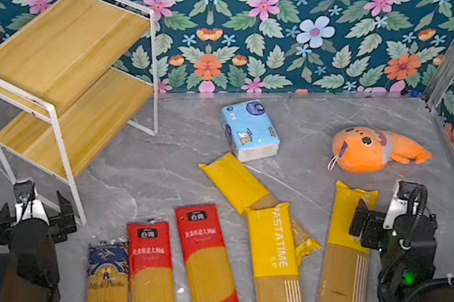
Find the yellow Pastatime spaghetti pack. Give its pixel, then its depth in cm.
(272, 229), 94.6 cm
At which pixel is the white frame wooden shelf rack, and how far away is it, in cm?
(78, 72), 81.5 cm
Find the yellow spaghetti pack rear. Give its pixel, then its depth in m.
(247, 192), 1.027 m
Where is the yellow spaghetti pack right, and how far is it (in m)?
(344, 286), 0.889 m
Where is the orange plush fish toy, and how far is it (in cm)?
(359, 149), 101.5 cm
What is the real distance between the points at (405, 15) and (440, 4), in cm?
7.2
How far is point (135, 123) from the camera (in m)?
1.174
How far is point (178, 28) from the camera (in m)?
1.113
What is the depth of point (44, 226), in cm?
74.6
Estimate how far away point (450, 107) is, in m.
1.207
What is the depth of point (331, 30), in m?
1.120
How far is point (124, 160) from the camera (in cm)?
111.8
